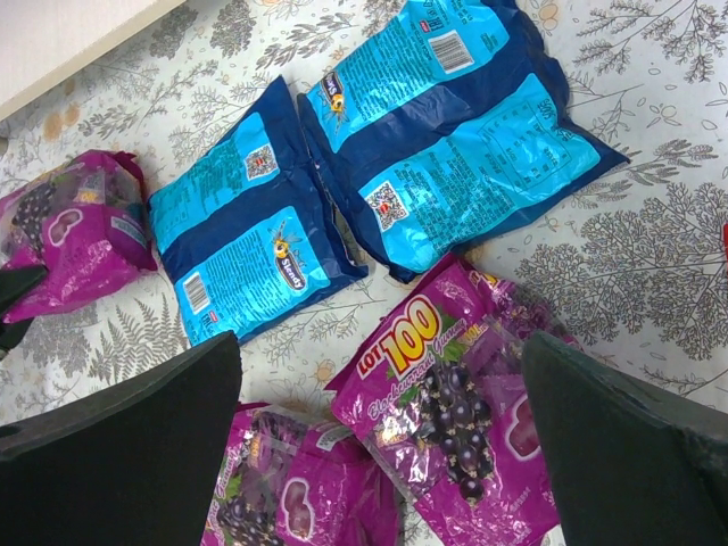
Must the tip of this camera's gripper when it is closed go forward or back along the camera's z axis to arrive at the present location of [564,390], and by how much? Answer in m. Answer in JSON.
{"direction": "back", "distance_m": 0.038}

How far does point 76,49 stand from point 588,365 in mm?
582

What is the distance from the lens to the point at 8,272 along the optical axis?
0.46 meters

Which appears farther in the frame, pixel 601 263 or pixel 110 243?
pixel 110 243

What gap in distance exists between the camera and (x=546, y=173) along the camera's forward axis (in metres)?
0.30

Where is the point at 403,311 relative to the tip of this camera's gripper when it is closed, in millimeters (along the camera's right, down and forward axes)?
(20, 5, 169)

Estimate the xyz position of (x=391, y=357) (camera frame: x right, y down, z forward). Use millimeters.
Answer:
(18, 54, 314)

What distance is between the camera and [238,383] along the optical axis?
148 millimetres

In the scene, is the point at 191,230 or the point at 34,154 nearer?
the point at 191,230

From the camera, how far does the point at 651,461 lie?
2.95 inches

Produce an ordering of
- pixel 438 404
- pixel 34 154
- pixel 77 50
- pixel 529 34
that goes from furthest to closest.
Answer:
pixel 34 154 > pixel 77 50 > pixel 529 34 > pixel 438 404

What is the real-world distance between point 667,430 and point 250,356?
40.3 centimetres

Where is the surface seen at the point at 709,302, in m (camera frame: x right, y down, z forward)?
(0.205, 0.017, 0.281)

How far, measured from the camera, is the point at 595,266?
12.33 inches

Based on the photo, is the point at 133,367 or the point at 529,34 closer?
the point at 529,34

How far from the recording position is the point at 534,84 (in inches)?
11.87

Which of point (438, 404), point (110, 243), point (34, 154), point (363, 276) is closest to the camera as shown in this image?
point (438, 404)

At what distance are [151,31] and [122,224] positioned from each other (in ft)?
0.82

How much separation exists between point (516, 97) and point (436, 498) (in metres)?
0.25

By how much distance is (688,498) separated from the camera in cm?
6.5

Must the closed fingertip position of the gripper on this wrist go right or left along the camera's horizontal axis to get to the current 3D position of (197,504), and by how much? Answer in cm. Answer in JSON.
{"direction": "left", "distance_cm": 4.4}

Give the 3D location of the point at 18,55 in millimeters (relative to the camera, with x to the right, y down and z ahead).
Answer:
(-386, -244, 564)

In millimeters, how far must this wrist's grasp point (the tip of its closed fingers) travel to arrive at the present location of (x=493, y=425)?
158

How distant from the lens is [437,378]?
0.30 metres

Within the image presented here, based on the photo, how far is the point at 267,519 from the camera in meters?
0.33

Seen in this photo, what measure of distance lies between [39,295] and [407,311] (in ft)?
1.14

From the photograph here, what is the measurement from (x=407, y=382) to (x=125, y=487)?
23.3 centimetres
